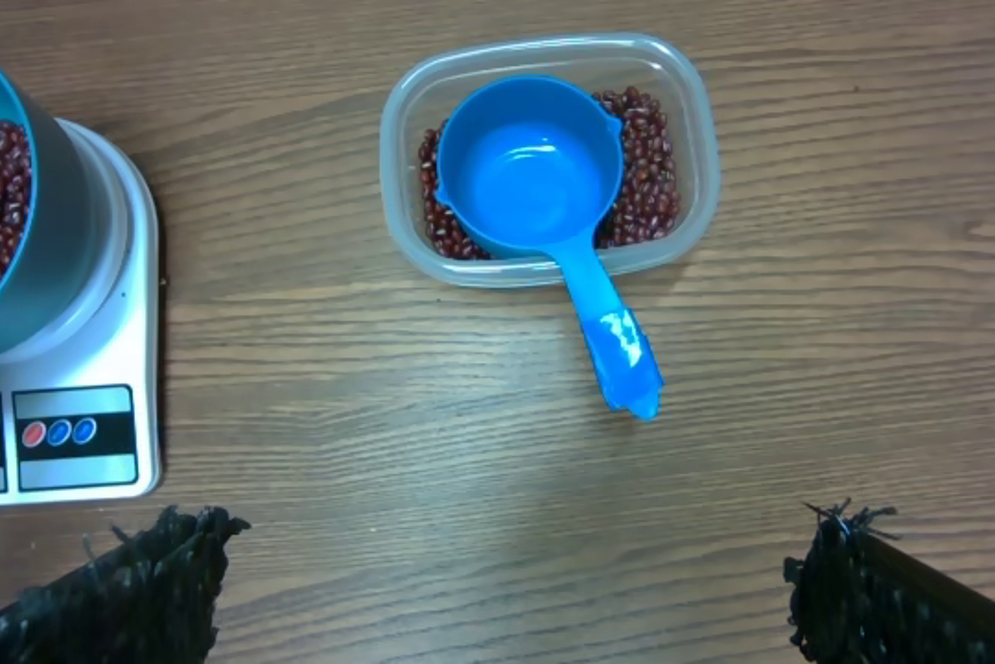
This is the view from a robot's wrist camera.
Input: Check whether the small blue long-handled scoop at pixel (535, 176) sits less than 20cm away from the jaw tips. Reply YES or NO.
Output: NO.
